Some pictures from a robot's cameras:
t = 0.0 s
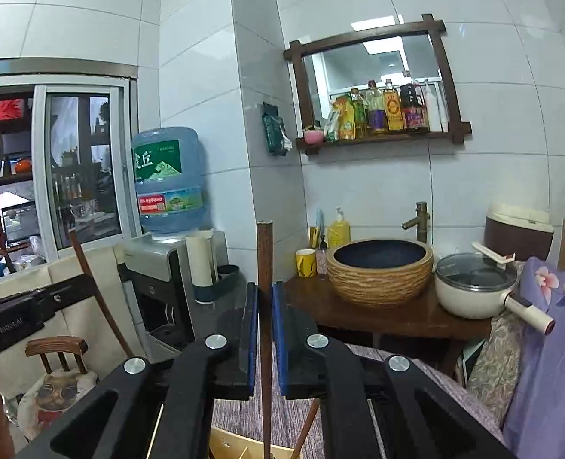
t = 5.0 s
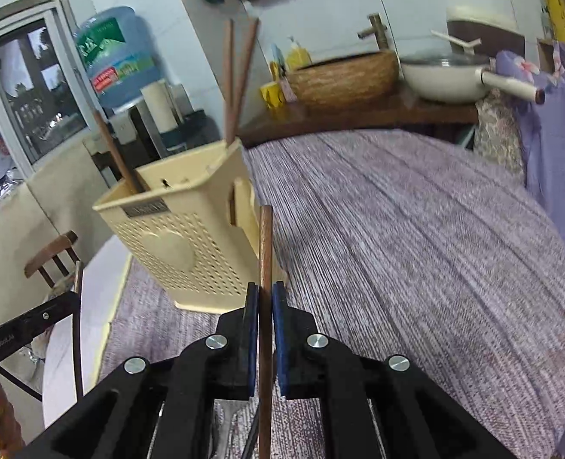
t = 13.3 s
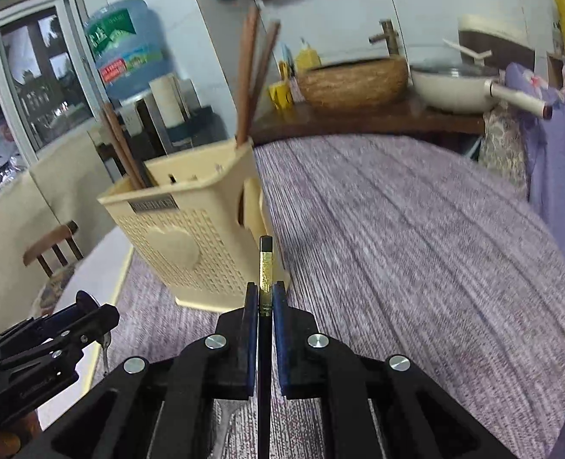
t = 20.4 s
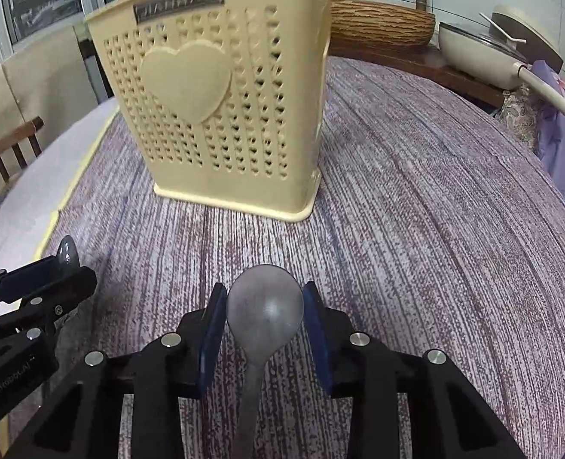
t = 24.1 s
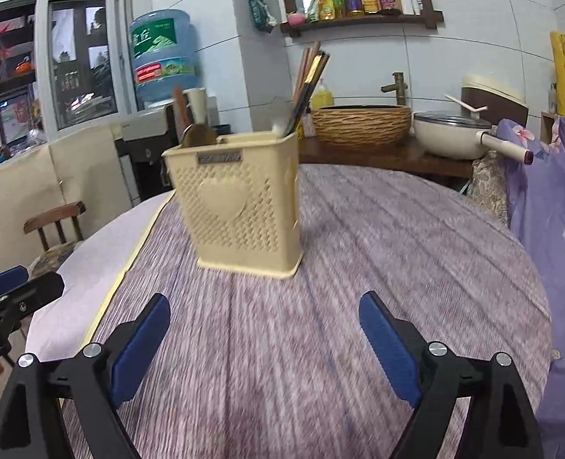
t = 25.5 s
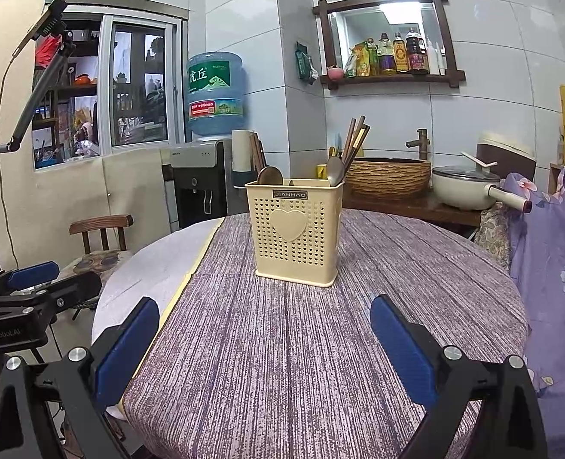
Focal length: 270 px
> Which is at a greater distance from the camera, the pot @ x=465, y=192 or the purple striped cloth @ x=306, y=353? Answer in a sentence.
Checking the pot @ x=465, y=192 against the purple striped cloth @ x=306, y=353, the farther from the camera turns out to be the pot.
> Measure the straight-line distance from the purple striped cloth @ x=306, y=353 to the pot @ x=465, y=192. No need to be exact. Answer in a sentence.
The pot @ x=465, y=192 lies at a distance from the purple striped cloth @ x=306, y=353 of about 77 cm.
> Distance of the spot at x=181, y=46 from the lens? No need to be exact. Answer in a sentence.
The photo places the spot at x=181, y=46 at a depth of 105 cm.
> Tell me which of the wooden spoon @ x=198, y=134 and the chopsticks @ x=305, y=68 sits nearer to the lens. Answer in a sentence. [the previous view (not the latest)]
Comparing the wooden spoon @ x=198, y=134 and the chopsticks @ x=305, y=68, the smaller distance from the camera belongs to the chopsticks.
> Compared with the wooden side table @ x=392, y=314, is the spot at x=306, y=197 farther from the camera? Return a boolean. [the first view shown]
True
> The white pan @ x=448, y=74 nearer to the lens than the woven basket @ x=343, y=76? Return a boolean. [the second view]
True
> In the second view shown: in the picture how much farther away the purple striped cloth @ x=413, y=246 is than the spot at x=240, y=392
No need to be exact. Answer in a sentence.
Along the optical axis, the purple striped cloth @ x=413, y=246 is offset behind the spot at x=240, y=392 by 19 cm.
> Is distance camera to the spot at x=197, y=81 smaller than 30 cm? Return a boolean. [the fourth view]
True
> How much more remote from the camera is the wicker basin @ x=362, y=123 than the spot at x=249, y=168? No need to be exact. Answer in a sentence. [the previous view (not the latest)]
The camera's distance to the wicker basin @ x=362, y=123 is greater than its distance to the spot at x=249, y=168 by 51 cm.
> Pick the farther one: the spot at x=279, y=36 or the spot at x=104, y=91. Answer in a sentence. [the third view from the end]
Comparing the spot at x=279, y=36 with the spot at x=104, y=91, the object at greater depth is the spot at x=104, y=91.
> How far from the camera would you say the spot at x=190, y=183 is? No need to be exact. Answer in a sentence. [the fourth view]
The estimated depth of the spot at x=190, y=183 from the camera is 18 cm.
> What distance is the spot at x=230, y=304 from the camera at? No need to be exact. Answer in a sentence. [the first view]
Looking through the camera, the spot at x=230, y=304 is about 103 cm away.
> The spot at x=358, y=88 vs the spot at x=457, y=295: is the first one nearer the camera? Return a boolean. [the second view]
False
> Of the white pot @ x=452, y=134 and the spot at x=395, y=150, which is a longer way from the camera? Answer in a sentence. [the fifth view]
Ranking the white pot @ x=452, y=134 and the spot at x=395, y=150 by depth, the farther comes out as the spot at x=395, y=150.
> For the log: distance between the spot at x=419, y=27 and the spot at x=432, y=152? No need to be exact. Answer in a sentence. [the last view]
Measured in 3D, the distance from the spot at x=419, y=27 to the spot at x=432, y=152 is 67 cm.
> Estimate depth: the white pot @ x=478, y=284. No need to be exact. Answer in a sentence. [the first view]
Relative to the camera, the white pot @ x=478, y=284 sits at a depth of 54 cm.
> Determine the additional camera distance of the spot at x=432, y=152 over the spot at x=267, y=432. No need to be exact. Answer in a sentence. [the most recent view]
Depth-wise, the spot at x=432, y=152 exceeds the spot at x=267, y=432 by 94 cm.
